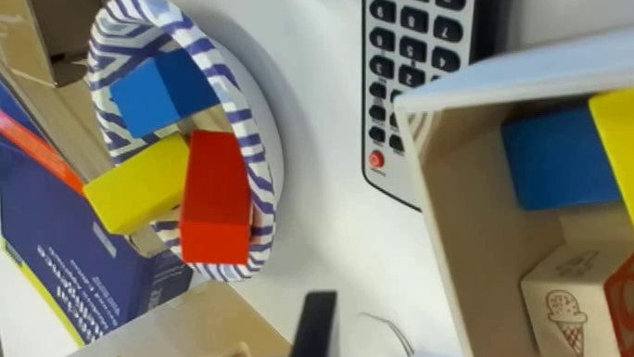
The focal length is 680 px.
Would a finger opening of 5 cm be wide enough for the red block located at <214, 210>? -> yes
Which direction, right or left, would a robot push the red block located at <214, 210> to get it to the blue block located at <560, 170>? -> right
In this wrist-camera image, is the red block located at <214, 210> farther from the camera than the blue block located at <560, 170> or closer to it? -> farther
